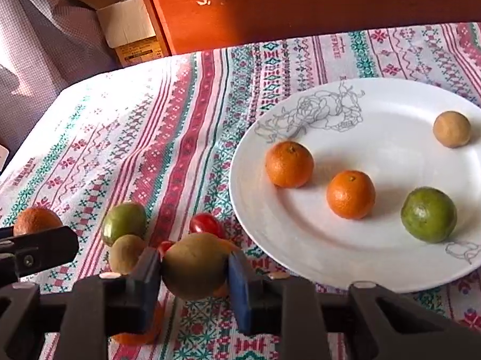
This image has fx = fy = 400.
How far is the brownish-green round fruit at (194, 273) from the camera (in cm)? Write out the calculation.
True size: about 2.4 cm
Opposite edges: (194, 233), (194, 299)
Size in pixels = 299 - 233 = 66 px
Distance from the camera = focal length * true size / size in pixels = 400 * 2.4 / 66 = 14.5 cm
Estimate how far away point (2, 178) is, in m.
0.386
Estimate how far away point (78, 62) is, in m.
0.623
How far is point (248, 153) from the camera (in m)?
0.283
